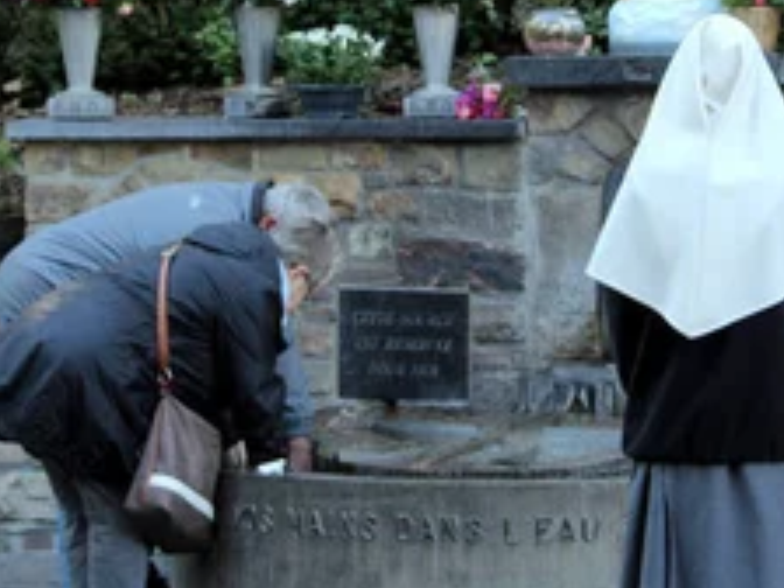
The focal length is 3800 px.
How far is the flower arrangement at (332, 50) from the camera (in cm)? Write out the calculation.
Edges: (280, 52), (384, 56)
Actual span ≈ 36.5 cm
Span in pixels = √((384 − 280)² + (56 − 52)²) = 104 px
Depth = focal length × actual span / span in pixels = 3800 × 36.5 / 104 = 1333.7 cm
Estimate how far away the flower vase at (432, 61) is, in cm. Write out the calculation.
Edges: (433, 5), (429, 117)
Actual span ≈ 39.0 cm
Span in pixels = √((433 − 429)² + (117 − 5)²) = 112 px
Depth = focal length × actual span / span in pixels = 3800 × 39.0 / 112 = 1323.2 cm
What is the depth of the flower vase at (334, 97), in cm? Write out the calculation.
Edges: (294, 100), (366, 100)
Actual span ≈ 25.0 cm
Span in pixels = 366 − 294 = 72 px
Depth = focal length × actual span / span in pixels = 3800 × 25.0 / 72 = 1319.4 cm
